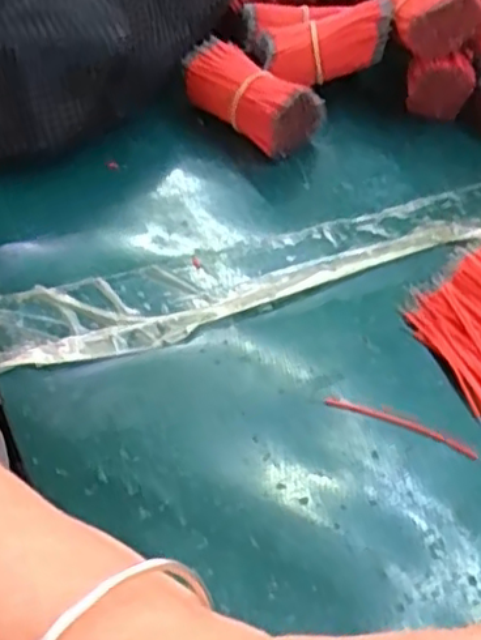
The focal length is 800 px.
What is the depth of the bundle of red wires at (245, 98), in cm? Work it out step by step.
Edges: (189, 54), (310, 138)
True size ≈ 7.5 cm
Apparent size = √((310 − 189)² + (138 − 54)²) = 147 px
Depth = focal length × true size ÷ apparent size = 800 × 7.5 ÷ 147 = 40.8 cm
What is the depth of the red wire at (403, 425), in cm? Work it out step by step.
Edges: (327, 398), (477, 454)
True size ≈ 5.9 cm
Apparent size = √((477 − 327)² + (454 − 398)²) = 160 px
Depth = focal length × true size ÷ apparent size = 800 × 5.9 ÷ 160 = 29.5 cm
